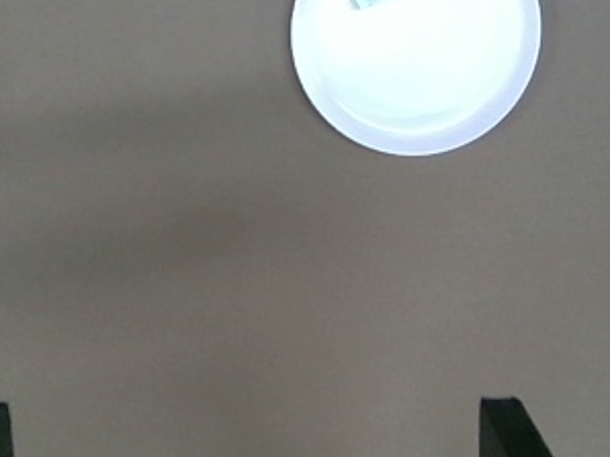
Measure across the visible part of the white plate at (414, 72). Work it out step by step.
Real size ≈ 18.3 cm
Opposite edges: (291, 30), (539, 30)
Apparent size = 539 − 291 = 248 px
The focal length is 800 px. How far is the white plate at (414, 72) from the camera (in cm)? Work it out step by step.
Distance = focal length × real size / apparent size = 800 × 18.3 / 248 = 59.0 cm
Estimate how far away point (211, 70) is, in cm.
61.2
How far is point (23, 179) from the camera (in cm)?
63.3
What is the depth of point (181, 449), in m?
0.679
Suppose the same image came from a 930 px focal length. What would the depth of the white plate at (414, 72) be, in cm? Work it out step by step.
Distance = focal length × real size / apparent size = 930 × 18.3 / 248 = 68.6 cm
